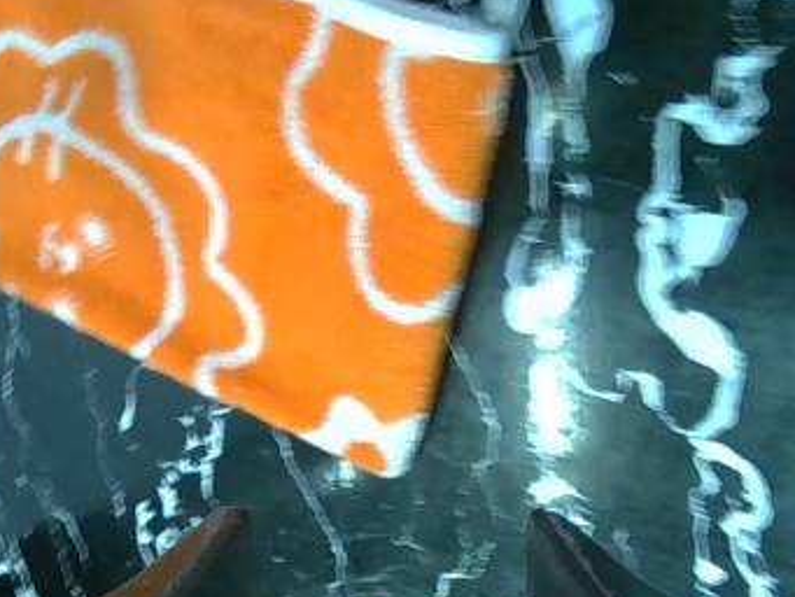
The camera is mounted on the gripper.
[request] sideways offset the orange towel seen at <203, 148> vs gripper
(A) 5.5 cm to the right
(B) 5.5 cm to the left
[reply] B
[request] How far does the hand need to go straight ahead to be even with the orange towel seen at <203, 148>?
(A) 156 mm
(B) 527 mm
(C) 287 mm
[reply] A
